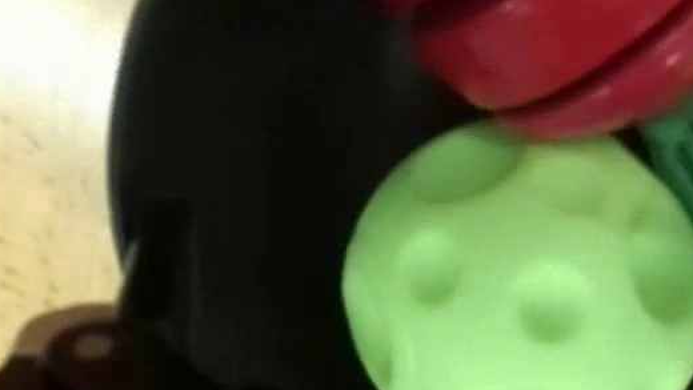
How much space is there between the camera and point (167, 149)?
0.173 m

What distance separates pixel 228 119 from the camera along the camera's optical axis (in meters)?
0.180

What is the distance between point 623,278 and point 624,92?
0.094 feet

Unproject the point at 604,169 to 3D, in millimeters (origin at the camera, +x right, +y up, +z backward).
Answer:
(42, 4, -159)

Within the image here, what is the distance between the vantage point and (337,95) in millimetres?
191

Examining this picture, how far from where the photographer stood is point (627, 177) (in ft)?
0.527

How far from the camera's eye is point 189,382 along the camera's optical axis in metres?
0.100

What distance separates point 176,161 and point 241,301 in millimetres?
36

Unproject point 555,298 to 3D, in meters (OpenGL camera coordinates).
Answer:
(0.032, -0.016, -0.151)

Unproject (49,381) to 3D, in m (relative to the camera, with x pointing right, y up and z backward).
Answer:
(-0.032, -0.020, -0.106)

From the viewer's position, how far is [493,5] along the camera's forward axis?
0.143 metres

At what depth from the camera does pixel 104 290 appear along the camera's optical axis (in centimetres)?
23.6

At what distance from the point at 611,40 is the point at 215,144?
0.074 meters

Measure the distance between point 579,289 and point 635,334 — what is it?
12 millimetres

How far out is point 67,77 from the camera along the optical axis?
20.7 cm

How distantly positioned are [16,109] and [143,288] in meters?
0.102

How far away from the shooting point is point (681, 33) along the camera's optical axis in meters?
0.145
